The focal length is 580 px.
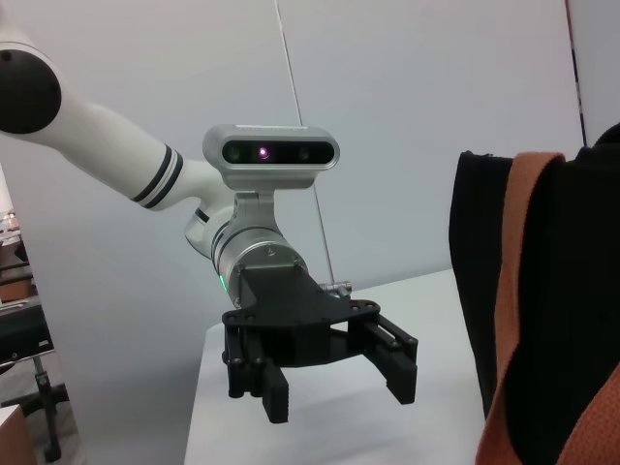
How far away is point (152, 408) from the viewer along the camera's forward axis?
86.0cm

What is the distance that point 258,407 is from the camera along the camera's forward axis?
556 mm

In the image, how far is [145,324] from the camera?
0.840m

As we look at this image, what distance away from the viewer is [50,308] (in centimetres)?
81.9

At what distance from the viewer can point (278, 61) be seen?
81.9 cm

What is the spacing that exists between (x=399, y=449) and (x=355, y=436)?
0.043 metres

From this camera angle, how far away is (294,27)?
81.7cm

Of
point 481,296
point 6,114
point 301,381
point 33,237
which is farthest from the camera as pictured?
point 33,237

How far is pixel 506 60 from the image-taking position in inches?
34.28

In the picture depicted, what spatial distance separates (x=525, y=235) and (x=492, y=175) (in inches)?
1.42

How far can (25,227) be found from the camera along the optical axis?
799 millimetres

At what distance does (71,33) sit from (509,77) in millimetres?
614

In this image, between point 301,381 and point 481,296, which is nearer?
point 481,296

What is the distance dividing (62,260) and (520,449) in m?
0.684

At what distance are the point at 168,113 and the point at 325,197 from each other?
0.816 ft

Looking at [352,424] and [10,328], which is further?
[10,328]

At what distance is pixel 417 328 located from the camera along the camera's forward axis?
2.195ft

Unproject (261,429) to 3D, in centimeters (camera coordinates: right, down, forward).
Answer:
(-4.8, 17.1, 51.3)

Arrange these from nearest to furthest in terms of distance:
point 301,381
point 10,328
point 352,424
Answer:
point 352,424 < point 301,381 < point 10,328

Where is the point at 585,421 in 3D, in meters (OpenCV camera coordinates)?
(0.108, 0.075, 0.237)

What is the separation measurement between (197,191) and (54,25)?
38.0 cm

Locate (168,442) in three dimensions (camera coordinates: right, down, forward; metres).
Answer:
(-0.219, 0.307, 0.871)
